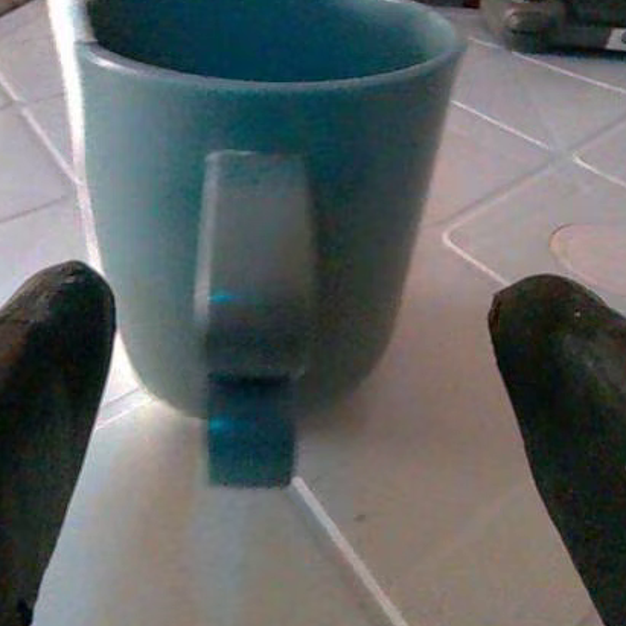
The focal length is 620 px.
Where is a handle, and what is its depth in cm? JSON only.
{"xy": [253, 271], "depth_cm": 8.0}
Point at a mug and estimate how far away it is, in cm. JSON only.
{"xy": [258, 119], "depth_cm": 9.6}
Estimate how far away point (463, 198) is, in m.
0.246
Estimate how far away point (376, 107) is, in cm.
10.0
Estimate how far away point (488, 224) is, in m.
0.230
